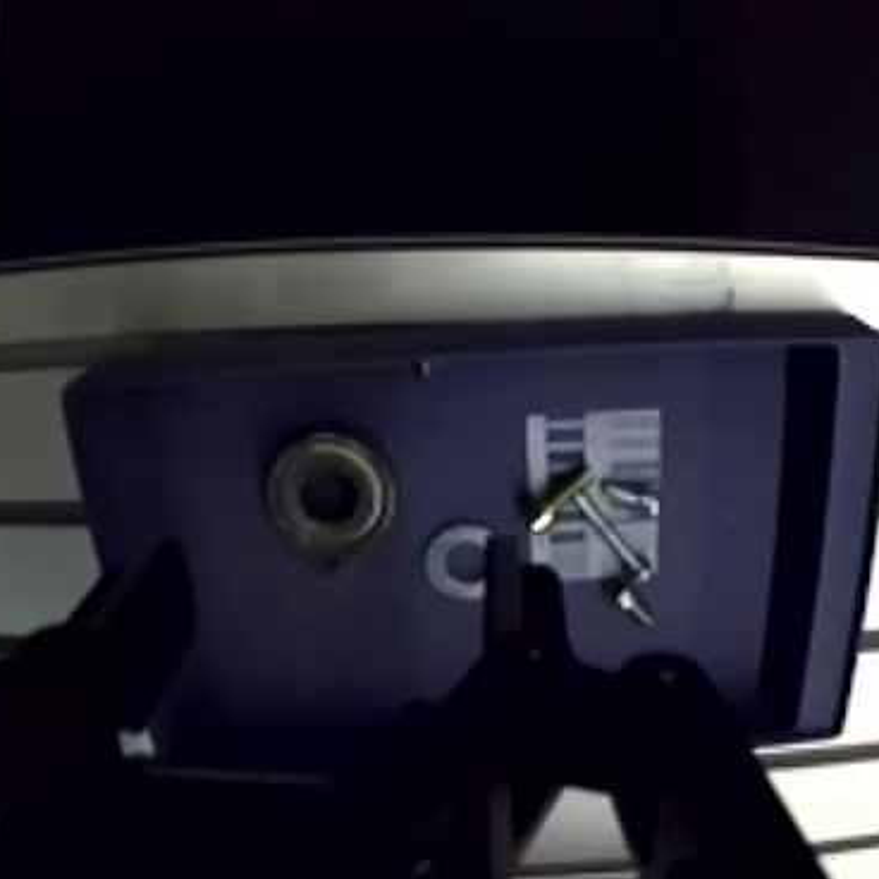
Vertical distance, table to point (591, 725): 13.3 cm
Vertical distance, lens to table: 23.5 cm
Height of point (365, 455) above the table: 1.5 cm
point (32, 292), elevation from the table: 0.0 cm
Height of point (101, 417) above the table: 1.9 cm
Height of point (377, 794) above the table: 16.1 cm
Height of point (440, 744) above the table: 15.1 cm
